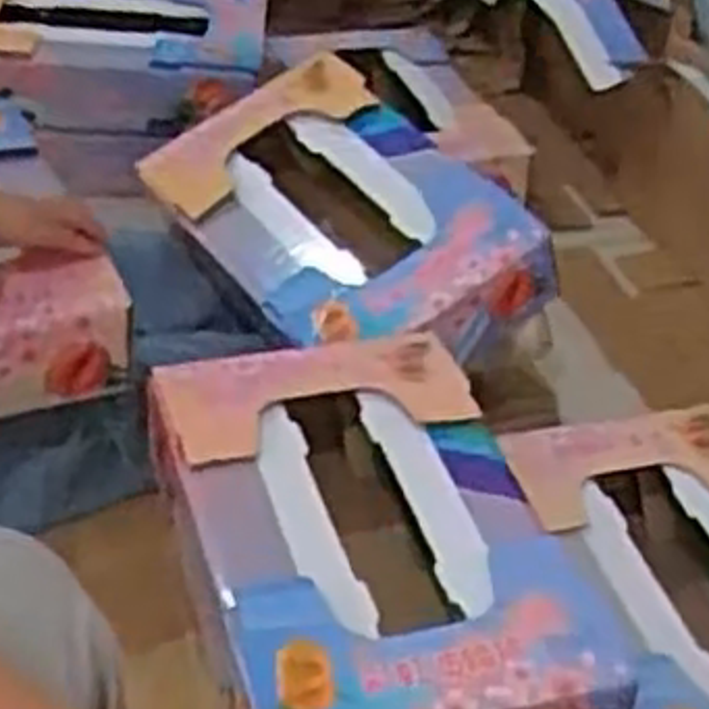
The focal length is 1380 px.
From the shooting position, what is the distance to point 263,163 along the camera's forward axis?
1.519 meters

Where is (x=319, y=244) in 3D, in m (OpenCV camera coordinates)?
(-0.036, -0.113, 1.409)

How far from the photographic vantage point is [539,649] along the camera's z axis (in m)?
0.961

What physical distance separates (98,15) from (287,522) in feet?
3.225

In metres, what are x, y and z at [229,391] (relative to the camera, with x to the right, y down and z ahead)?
(-0.108, 0.032, 1.210)

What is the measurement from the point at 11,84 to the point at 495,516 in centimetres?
101.8

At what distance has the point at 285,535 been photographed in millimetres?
1065

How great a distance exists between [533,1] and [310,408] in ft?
3.145

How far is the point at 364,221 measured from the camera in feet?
4.869

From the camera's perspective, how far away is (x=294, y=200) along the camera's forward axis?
150.8 centimetres

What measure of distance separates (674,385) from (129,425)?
0.759 m

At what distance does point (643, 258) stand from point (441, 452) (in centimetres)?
74.5

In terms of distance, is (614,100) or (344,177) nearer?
(344,177)

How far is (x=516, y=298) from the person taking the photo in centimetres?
132.7

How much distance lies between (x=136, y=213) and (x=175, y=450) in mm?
689

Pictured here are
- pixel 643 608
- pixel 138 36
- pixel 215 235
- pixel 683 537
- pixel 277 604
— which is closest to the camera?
pixel 277 604

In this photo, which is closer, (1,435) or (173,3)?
(1,435)

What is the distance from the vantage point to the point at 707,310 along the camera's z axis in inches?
68.64

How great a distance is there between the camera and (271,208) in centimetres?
146.2

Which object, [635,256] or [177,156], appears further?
[635,256]

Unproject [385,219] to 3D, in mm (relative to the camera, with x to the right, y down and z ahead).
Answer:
(32, -140, 1427)

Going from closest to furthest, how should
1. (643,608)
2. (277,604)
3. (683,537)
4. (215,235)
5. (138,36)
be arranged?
(277,604), (643,608), (683,537), (215,235), (138,36)

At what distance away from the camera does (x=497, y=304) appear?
132.4cm
